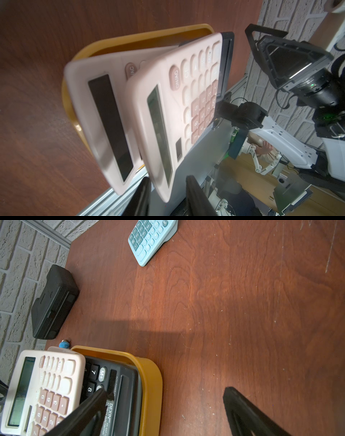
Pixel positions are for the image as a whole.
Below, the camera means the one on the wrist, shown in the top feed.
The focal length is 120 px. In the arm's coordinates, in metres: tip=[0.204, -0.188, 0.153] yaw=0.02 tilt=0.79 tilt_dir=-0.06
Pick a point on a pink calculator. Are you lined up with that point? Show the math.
Pink calculator: at (177, 112)
Going straight down, the gripper lands at: (165, 175)
Gap right in the picture ≈ 0.027 m
Gap up in the picture ≈ 0.039 m
Picture right, in the arm's axes = (cos(yaw), sin(yaw)) = (cos(0.02), sin(0.02)) = (1.000, 0.020)
Picture up, in the arm's axes = (-sin(yaw), cos(yaw)) = (-0.020, 1.000)
Move = gap right * picture right + gap up * picture up = 0.027 * (1.000, 0.020) + 0.039 * (-0.020, 1.000) = (0.026, 0.040) m
Target = tip + move = (0.204, -0.188) + (0.026, 0.040) = (0.230, -0.148) m
Length of the move = sqrt(0.026^2 + 0.040^2) = 0.048 m
Lined up (within 0.02 m)? 0.048 >= 0.02, so no
